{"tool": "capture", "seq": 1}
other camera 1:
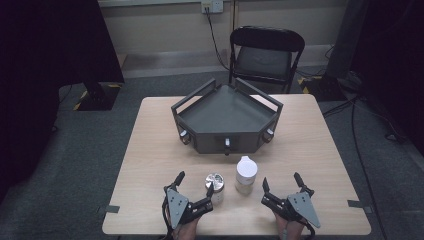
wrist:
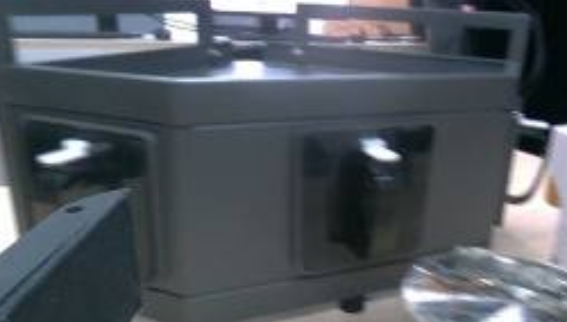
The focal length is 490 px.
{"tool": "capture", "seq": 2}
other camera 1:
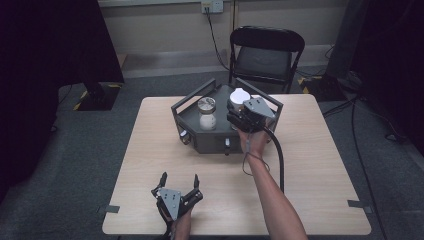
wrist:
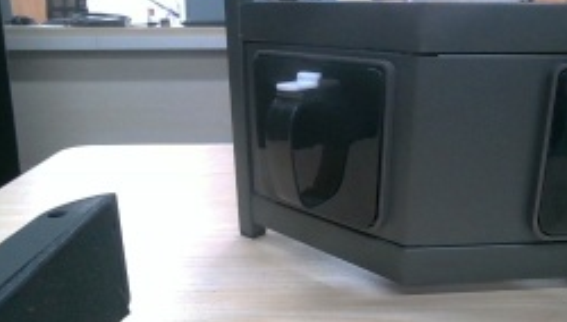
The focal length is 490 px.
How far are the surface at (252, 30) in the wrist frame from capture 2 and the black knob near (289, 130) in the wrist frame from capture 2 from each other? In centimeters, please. ~8.6 cm
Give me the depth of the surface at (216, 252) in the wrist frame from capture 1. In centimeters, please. ~29.5 cm
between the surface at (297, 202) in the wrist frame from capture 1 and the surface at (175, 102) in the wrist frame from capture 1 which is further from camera the surface at (297, 202) in the wrist frame from capture 1
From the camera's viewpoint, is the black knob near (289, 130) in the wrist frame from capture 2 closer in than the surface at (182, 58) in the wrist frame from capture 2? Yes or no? yes
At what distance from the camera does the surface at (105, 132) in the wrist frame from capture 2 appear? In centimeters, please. ~165.5 cm
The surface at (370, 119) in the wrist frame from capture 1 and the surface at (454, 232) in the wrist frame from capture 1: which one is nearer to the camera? the surface at (370, 119) in the wrist frame from capture 1
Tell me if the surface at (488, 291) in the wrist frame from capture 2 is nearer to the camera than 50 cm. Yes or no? yes
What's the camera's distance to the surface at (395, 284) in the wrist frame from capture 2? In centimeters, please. ~30.8 cm
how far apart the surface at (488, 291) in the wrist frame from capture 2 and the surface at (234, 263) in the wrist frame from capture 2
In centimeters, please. ~16.7 cm
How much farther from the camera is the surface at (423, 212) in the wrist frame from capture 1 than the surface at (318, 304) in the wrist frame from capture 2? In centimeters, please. 5.4 cm
